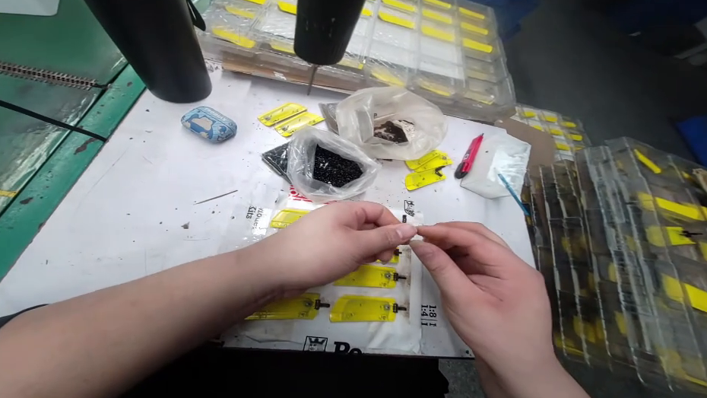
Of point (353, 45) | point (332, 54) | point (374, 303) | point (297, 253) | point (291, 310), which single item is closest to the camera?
point (332, 54)

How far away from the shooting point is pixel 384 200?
350 millimetres

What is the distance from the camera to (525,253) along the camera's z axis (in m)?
0.405

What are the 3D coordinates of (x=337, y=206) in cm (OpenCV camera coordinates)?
(-1.5, 0.8, 21.4)

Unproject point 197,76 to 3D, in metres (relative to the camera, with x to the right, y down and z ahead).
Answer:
(-0.198, -0.207, 0.259)

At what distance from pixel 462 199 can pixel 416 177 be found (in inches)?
3.45

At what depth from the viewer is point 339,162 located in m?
0.330

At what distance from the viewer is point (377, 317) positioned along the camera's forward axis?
11.70 inches

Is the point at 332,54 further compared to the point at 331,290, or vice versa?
the point at 331,290

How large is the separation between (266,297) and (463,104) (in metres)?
0.485

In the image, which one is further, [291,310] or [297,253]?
[291,310]

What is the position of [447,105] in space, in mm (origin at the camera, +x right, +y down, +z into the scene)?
(166, -222, 428)

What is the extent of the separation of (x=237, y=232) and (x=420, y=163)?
28.9 cm

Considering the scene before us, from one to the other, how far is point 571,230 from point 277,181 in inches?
19.30

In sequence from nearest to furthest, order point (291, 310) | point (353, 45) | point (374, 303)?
1. point (291, 310)
2. point (374, 303)
3. point (353, 45)

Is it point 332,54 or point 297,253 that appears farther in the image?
point 297,253

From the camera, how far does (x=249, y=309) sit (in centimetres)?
18.0

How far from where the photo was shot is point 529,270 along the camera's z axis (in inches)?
8.35

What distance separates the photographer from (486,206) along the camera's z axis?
16.10 inches

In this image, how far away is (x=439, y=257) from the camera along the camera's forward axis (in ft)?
0.757

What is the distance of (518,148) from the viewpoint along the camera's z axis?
1.373 ft

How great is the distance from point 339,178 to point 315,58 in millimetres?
205

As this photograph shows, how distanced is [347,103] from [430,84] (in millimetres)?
185
